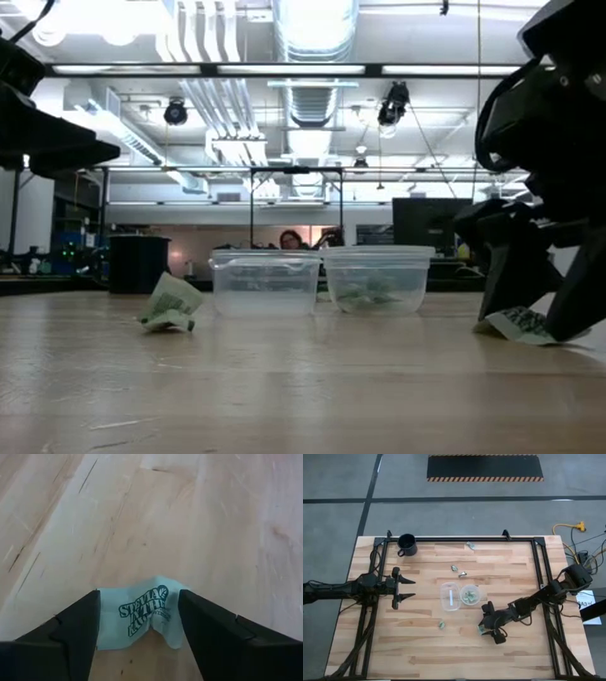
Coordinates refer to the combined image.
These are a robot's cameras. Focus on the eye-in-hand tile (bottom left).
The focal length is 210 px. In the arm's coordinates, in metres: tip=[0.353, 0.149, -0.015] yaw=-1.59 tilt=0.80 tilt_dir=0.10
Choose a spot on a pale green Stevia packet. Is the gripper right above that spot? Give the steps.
Pale green Stevia packet: at (139, 614)
Where the gripper would land: (144, 601)
Gap right in the picture ≈ -0.003 m
Gap up in the picture ≈ -0.008 m
Picture right, in the arm's axes = (cos(yaw), sin(yaw)) = (cos(-1.59), sin(-1.59)) = (-0.019, -1.000)
Picture up, in the arm's axes = (-sin(yaw), cos(yaw)) = (1.000, -0.019)
Move = gap right * picture right + gap up * picture up = -0.003 * (-0.019, -1.000) + (-0.008) * (1.000, -0.019) = (-0.008, 0.003) m
Target = tip + move = (0.353, 0.149) + (-0.008, 0.003) = (0.345, 0.152) m
Distance to move = sqrt((-0.008)^2 + 0.003^2) = 0.009 m
Lined up (within 0.02 m)? 0.009 < 0.02, so yes
